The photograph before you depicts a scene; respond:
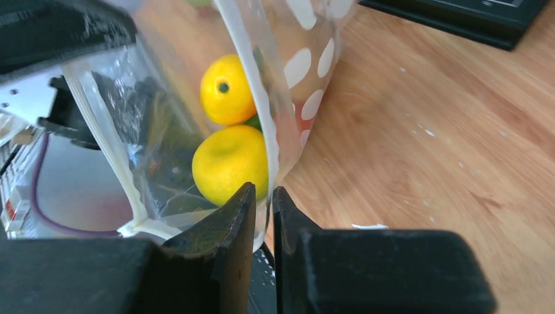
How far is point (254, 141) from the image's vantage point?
0.213 metres

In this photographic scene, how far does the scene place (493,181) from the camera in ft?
0.764

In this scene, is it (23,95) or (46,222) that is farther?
(46,222)

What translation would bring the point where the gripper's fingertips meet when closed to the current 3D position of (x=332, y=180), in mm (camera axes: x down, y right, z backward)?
(9, 68, -152)

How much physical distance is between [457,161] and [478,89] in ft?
0.220

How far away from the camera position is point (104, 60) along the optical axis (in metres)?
0.156

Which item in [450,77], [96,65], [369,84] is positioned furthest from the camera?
[369,84]

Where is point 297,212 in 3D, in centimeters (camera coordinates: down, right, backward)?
(2.0, 0.8, -10.1)

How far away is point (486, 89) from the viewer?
0.244 metres

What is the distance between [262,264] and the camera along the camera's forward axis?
1.076ft

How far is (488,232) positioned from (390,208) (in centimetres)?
7.8

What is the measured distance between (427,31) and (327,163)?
0.164 m

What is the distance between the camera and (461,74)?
0.837ft

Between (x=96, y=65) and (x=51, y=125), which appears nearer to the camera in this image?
(x=96, y=65)

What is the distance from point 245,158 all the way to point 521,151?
22.4 cm

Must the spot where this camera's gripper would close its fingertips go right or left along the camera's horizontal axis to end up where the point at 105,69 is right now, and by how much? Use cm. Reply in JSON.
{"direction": "left", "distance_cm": 9.2}

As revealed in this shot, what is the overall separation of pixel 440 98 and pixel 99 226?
548 millimetres

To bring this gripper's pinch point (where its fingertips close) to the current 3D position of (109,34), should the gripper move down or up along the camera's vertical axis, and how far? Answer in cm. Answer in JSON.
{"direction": "up", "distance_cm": 7.9}

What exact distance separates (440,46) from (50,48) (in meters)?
0.303

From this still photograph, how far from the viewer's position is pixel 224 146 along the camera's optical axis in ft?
0.700

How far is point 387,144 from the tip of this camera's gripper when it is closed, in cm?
17.8

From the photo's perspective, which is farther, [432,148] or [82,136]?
[82,136]

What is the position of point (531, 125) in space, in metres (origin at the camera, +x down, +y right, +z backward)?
(-0.025, 0.209, -0.226)

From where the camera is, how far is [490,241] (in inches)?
8.99

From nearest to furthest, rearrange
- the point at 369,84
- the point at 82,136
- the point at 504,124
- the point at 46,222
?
the point at 504,124 → the point at 369,84 → the point at 82,136 → the point at 46,222

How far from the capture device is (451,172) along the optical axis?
0.249m

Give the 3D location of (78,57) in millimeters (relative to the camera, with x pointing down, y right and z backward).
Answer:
(-50, -101, -142)
